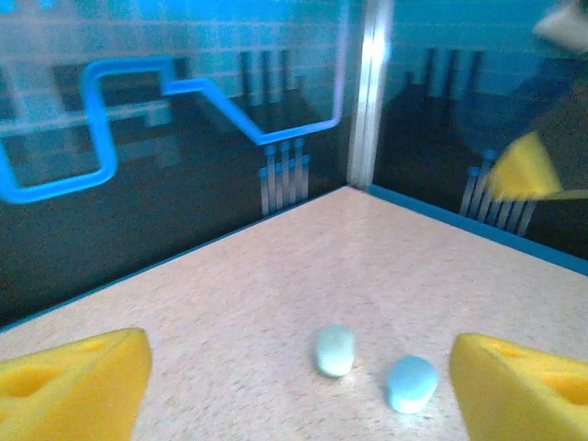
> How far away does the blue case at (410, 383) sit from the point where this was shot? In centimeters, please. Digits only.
34.5
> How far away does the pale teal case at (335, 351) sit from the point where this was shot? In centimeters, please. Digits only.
38.1
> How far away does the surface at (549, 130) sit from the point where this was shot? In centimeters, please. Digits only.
18.4
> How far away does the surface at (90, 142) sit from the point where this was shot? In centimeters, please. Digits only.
45.6
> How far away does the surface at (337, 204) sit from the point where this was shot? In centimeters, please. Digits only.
75.4
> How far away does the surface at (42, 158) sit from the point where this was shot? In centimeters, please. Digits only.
42.6
